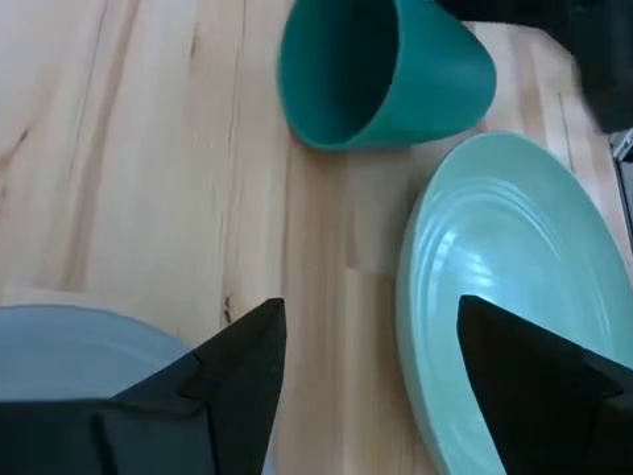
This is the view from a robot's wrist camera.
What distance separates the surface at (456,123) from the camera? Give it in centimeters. 21.4 centimeters
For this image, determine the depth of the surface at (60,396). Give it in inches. 5.2 inches
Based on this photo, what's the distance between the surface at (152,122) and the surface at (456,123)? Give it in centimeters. 14.3 centimeters
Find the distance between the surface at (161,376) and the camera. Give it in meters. 0.066 meters
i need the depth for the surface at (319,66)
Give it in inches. 8.7 inches
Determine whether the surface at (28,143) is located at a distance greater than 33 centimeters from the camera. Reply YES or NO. NO
